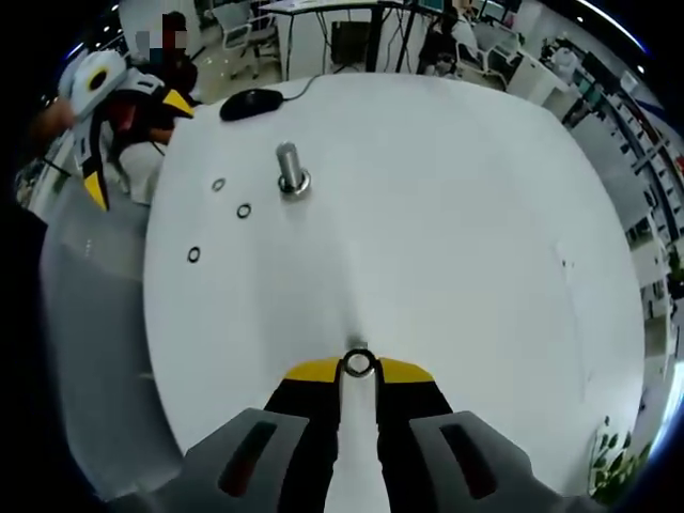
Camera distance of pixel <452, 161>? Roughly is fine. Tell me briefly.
Roughly 28 cm.
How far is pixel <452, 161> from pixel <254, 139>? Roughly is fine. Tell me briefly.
Around 29 cm.
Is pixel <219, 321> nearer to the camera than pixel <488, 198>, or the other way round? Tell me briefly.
Should be pixel <219, 321>.
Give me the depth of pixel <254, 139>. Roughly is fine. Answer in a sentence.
I'd say 27 cm.
